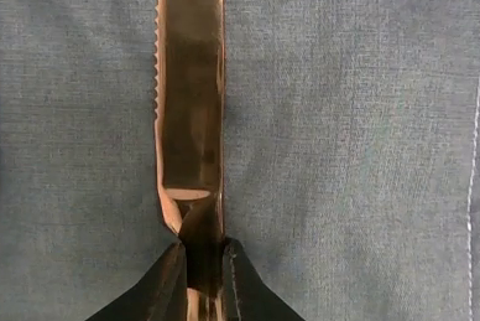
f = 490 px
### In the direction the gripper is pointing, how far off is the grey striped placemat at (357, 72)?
roughly 1.2 inches

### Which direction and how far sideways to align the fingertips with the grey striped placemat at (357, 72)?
1.7 inches right

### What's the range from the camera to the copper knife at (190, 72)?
roughly 5.0 inches

